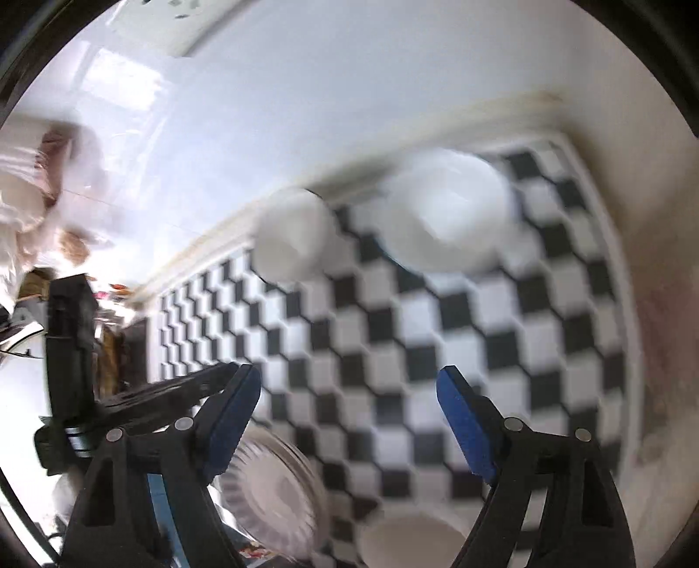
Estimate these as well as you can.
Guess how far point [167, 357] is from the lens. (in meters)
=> ~0.478 meters
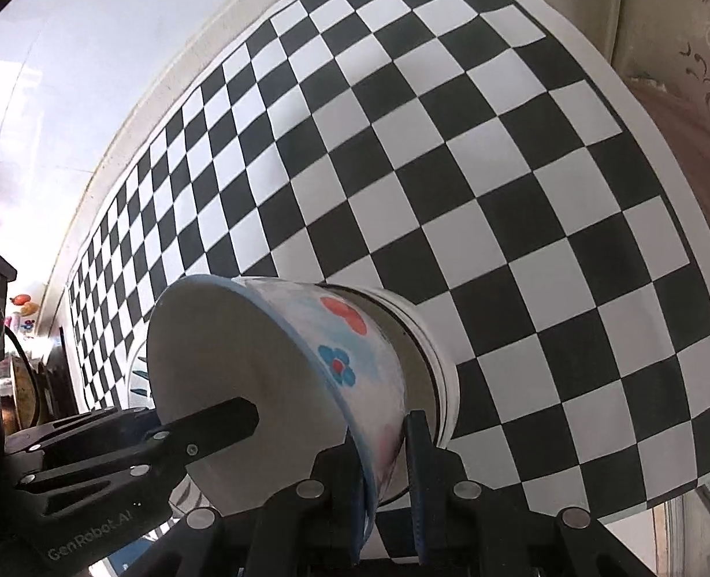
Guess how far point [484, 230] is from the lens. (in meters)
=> ~0.190 meters
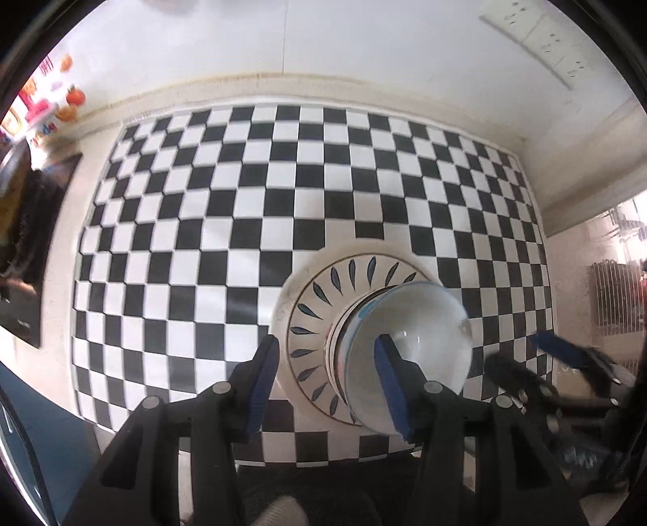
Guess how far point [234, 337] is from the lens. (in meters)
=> ~0.243 meters
